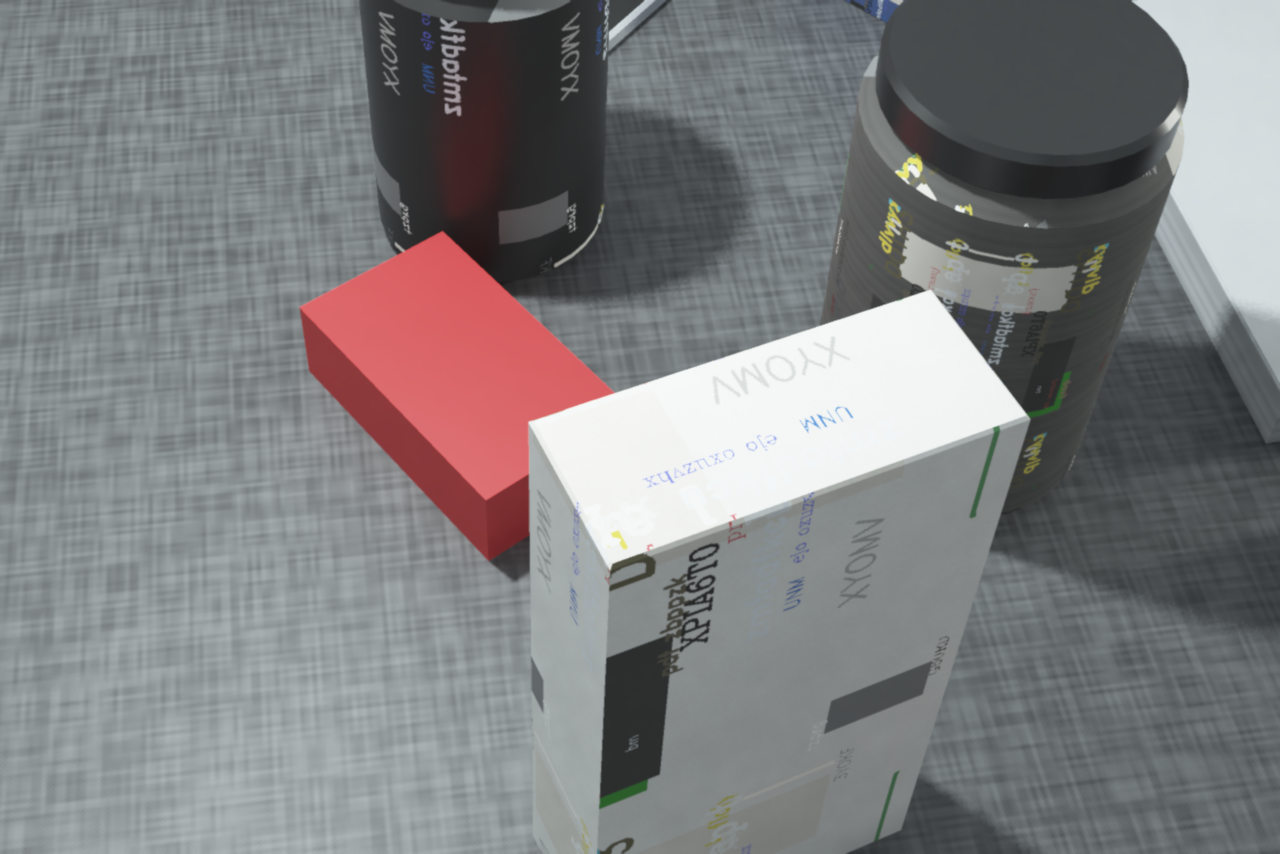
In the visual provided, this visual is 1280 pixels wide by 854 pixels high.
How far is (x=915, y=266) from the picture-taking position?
498mm

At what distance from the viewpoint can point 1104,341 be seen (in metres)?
0.53

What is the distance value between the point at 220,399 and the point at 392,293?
0.07 m

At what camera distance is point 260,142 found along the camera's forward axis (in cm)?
67.5

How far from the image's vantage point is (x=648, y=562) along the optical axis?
348mm

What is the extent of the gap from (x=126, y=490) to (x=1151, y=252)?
0.36 meters

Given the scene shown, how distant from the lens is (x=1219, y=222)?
635 millimetres

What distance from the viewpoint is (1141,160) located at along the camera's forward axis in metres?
0.47

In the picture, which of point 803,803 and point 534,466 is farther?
point 803,803

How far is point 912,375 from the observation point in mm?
377

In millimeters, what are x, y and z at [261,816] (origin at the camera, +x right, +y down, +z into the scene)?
(-103, 106, 503)

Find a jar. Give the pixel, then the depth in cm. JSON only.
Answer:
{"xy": [1014, 192], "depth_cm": 47.0}

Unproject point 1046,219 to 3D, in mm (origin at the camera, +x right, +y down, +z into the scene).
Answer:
(104, -53, 473)

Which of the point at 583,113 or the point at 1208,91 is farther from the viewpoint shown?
the point at 1208,91

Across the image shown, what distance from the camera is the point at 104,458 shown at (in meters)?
0.58

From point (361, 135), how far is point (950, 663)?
13.33 inches

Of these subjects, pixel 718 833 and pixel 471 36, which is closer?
pixel 718 833

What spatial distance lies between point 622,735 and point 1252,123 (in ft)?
1.30
